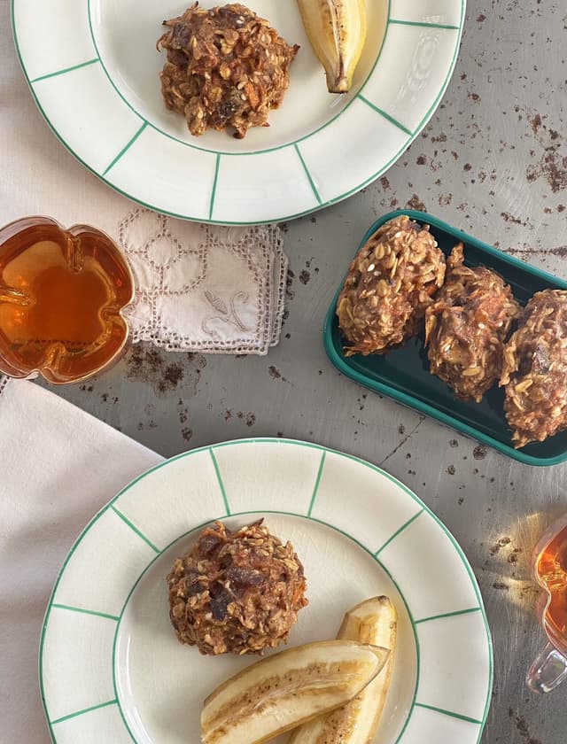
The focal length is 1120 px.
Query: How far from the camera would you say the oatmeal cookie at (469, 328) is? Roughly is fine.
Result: Around 0.50 m
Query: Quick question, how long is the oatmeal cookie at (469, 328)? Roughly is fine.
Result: Around 0.07 m
